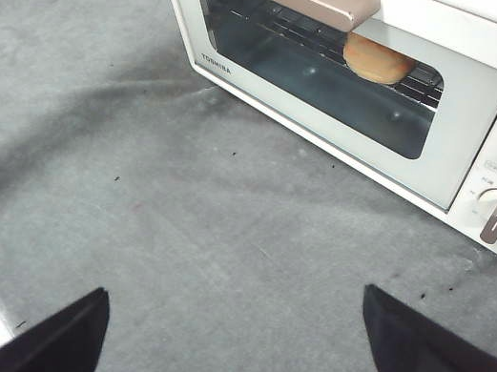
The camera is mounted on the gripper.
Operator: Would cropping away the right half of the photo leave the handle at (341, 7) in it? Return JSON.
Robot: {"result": "no"}
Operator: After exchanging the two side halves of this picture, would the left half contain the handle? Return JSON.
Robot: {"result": "yes"}
